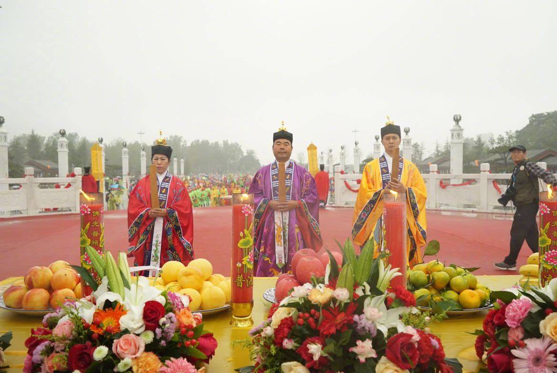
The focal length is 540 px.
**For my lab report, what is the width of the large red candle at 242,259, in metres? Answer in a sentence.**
The physical width of the large red candle at 242,259 comes out to 0.07 m.

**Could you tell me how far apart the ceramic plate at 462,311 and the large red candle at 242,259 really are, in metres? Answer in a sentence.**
The actual distance between the ceramic plate at 462,311 and the large red candle at 242,259 is close to 0.77 m.

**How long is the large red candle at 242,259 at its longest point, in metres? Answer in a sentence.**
The object referred to as the large red candle at 242,259 is roughly 0.42 m long.

